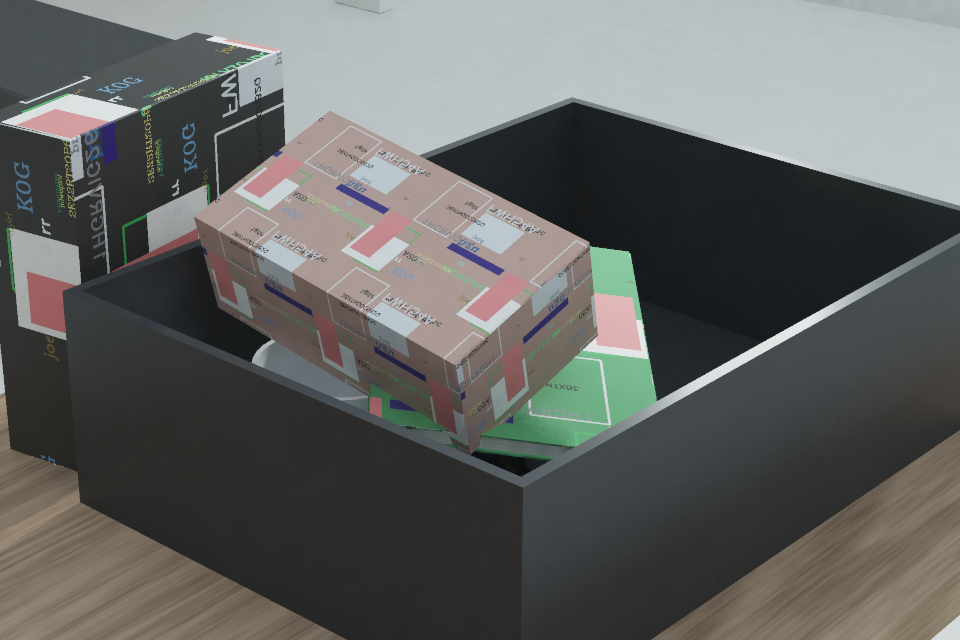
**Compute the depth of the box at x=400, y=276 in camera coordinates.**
39.9 inches

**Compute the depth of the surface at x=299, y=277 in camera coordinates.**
40.2 inches

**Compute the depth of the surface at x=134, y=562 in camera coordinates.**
42.0 inches

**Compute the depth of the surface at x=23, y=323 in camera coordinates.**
44.5 inches

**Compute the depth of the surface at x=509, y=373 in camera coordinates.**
39.7 inches

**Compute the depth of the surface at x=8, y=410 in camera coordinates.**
45.8 inches

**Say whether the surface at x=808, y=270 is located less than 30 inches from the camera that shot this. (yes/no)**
No

